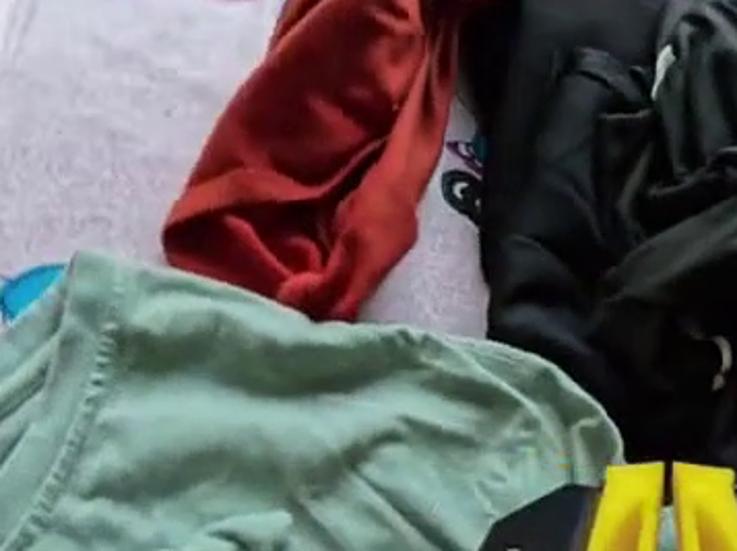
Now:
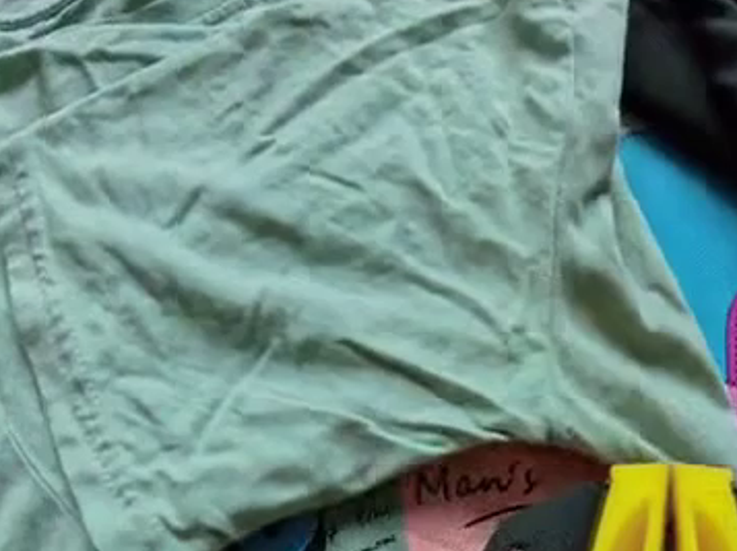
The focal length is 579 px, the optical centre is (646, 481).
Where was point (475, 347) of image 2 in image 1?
out of view
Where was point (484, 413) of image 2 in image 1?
out of view
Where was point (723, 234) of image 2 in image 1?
out of view
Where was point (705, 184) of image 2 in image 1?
out of view
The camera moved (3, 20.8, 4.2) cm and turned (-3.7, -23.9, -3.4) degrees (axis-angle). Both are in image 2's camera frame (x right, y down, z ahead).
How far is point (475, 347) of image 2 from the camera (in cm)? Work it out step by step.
Match in image 1: out of view, so can't triangulate
Depth ≈ 19.0 cm
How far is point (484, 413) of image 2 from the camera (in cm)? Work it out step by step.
Match in image 1: out of view, so can't triangulate
Depth ≈ 18.9 cm
